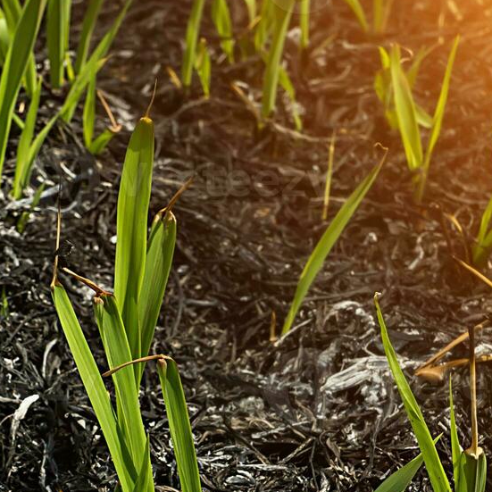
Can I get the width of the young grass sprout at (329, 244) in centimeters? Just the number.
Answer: 0.6
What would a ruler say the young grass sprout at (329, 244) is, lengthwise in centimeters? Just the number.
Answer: 7.3
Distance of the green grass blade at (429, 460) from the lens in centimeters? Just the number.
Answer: 47.0
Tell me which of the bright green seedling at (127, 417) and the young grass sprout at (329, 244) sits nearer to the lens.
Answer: bright green seedling
